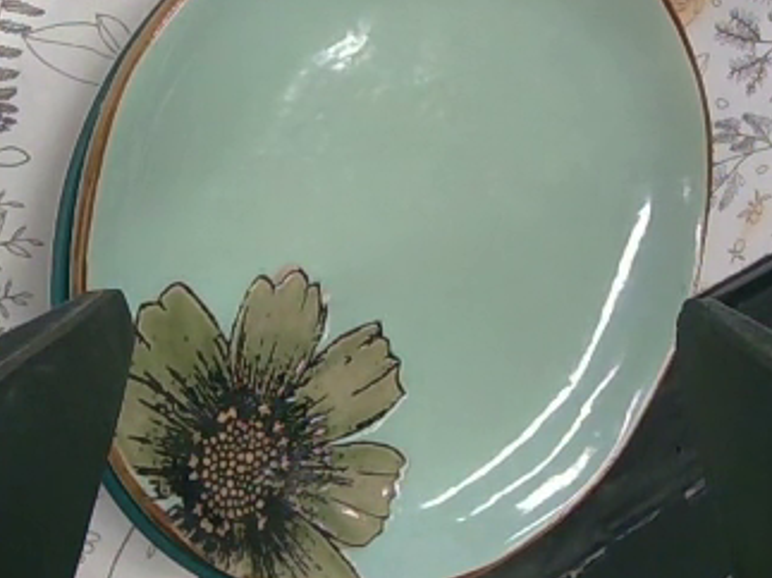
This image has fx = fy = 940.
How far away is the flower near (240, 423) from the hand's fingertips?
~0.106 meters
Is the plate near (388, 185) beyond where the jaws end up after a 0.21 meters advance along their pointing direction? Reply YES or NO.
NO
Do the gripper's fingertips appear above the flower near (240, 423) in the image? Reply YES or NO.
YES
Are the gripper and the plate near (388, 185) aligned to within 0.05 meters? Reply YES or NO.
NO
